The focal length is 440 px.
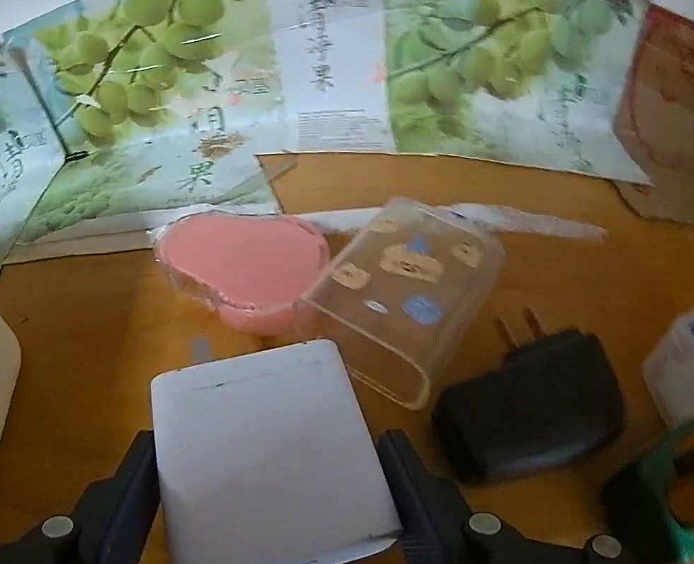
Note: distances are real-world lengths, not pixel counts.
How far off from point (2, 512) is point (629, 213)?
1.030 ft

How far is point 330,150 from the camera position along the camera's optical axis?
8.92 inches

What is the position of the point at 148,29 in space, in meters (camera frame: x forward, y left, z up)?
(0.193, 0.100, 0.142)

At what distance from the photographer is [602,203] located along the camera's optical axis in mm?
203

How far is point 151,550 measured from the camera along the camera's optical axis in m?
0.103

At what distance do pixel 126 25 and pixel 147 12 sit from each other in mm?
15

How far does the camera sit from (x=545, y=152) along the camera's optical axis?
22.7 centimetres

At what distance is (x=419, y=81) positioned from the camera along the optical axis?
23.1 cm

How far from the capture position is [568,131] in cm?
24.0

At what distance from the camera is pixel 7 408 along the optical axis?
12.3 centimetres

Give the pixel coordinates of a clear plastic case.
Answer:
(408, 300)

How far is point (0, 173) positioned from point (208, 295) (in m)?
0.235

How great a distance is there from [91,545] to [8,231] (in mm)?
224

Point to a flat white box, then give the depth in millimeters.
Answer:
(266, 463), 90 millimeters

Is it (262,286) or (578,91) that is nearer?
(262,286)

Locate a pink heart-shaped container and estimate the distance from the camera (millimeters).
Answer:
[245,264], 155 millimeters

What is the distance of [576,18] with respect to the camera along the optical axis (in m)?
0.189

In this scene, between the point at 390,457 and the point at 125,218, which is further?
the point at 125,218

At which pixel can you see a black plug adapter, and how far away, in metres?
(536, 413), 0.109 metres

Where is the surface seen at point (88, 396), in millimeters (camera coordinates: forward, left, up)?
(136, 94, -41)

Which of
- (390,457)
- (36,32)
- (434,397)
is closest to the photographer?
(390,457)
